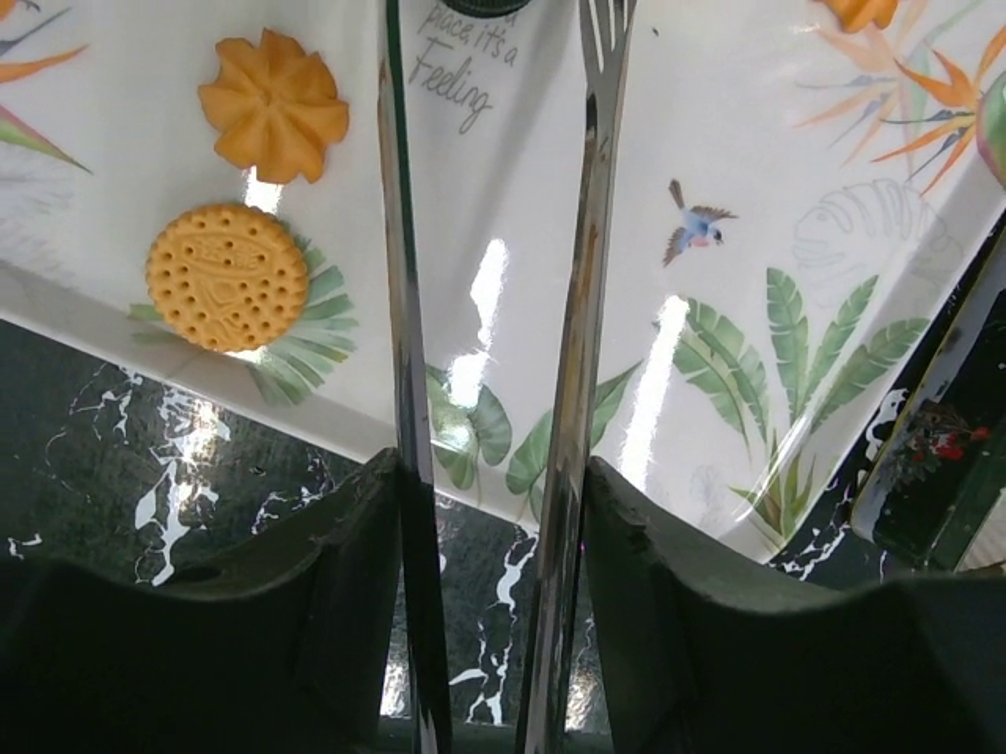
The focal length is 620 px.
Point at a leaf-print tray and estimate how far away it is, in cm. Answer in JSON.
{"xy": [808, 189], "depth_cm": 23.7}
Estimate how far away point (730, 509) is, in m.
0.27
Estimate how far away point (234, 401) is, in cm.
20.1
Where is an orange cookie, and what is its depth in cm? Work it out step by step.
Location: (225, 267)
Edge pixels: (175, 329), (280, 224)
Span in the image = sqrt((280 - 175)^2 + (329 - 224)^2) = 148 px
Actual span: about 4.7 cm
Depth = focal length * actual span / span in the image = 620 * 4.7 / 148 = 19.7 cm
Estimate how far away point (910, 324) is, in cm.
25.2
